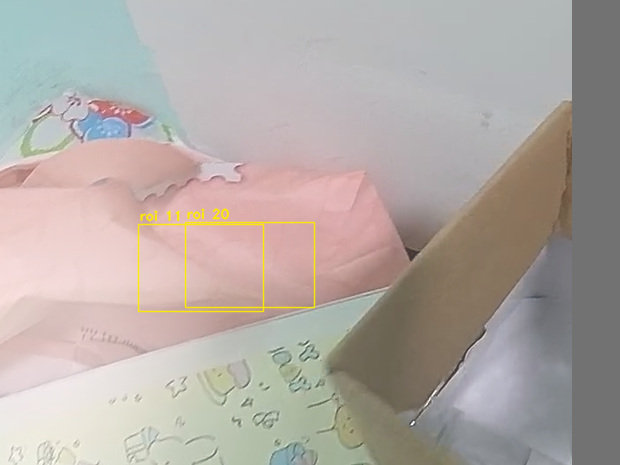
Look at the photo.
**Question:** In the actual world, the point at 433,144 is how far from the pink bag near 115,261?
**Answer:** 21.0 centimeters

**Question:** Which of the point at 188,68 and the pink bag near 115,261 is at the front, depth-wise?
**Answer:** The pink bag near 115,261

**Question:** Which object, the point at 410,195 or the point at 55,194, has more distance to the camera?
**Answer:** The point at 410,195

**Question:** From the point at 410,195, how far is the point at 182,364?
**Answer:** 19.7 centimeters

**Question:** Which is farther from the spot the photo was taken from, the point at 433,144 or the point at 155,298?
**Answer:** The point at 433,144

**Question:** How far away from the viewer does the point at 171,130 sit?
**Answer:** 48.0 centimeters

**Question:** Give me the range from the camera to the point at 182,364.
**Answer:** 31.9 centimeters

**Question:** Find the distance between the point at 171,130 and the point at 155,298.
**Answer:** 22.8 centimeters

